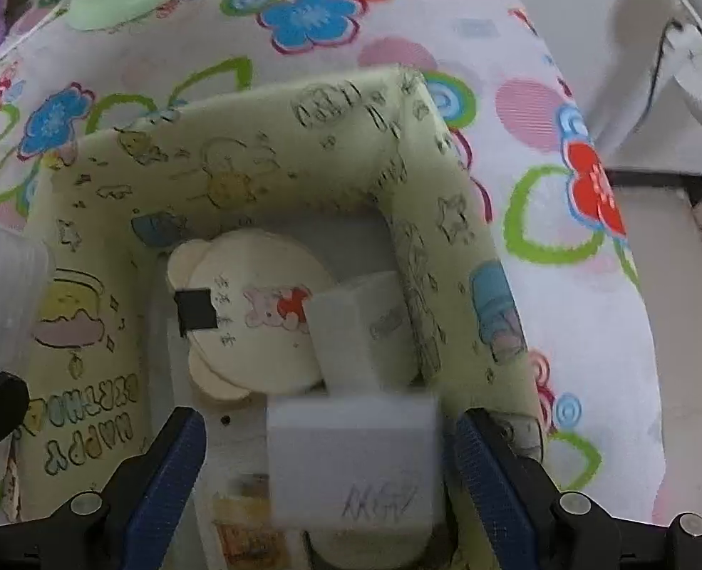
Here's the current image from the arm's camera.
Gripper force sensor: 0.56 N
Input: is the surface at column 496, row 474 behind the point seen at column 355, row 464 depth-wise
Output: Nope
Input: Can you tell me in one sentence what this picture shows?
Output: A robot gripper is above an open yellow box with cartoon drawings, which holds several items, including a round cream-coloured one with a pink cartoon animal, and sits on a floral cloth.
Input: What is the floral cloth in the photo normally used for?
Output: A cloth like that is normally used to cover and protect a table.
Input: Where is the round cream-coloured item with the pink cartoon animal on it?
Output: It is inside the open yellow box with cartoon drawings.
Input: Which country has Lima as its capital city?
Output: Peru
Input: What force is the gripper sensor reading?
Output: The gripper force sensor reads 0.56 N.
Input: distance the surface at column 440, row 128 and the point seen at column 355, row 464
(Unit: cm)
Output: 11.2
